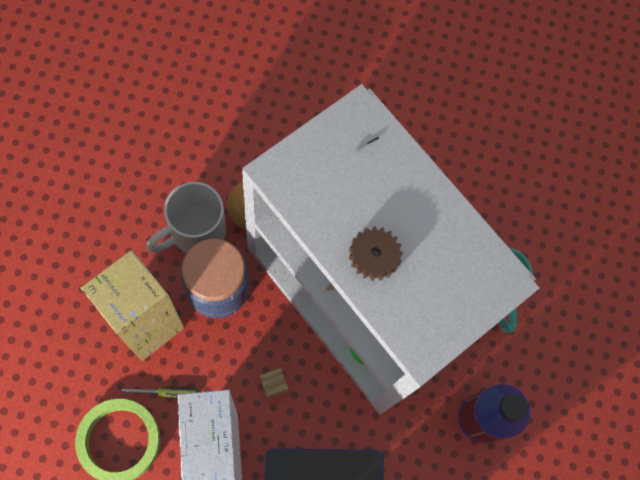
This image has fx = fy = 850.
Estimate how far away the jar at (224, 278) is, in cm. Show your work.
Actual size: about 8.1 cm
Endpoints: (181, 278), (248, 278)
Apparent size = 248 - 181 = 67 px
Distance from the camera = focal length * actual size / apparent size = 850 * 8.1 / 67 = 102.8 cm
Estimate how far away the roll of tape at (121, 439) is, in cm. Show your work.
Actual size: about 10.1 cm
Endpoints: (76, 439), (160, 439)
Apparent size = 160 - 76 = 84 px
Distance from the camera = focal length * actual size / apparent size = 850 * 10.1 / 84 = 102.2 cm
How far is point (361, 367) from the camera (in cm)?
107.7
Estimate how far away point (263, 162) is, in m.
0.855
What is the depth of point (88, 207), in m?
1.134
